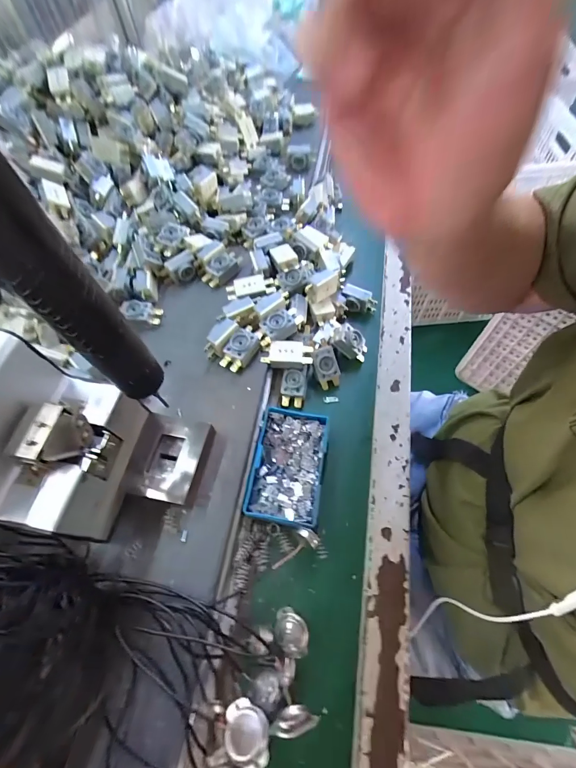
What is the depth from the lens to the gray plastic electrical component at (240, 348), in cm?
40.7
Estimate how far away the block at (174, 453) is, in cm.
34.2
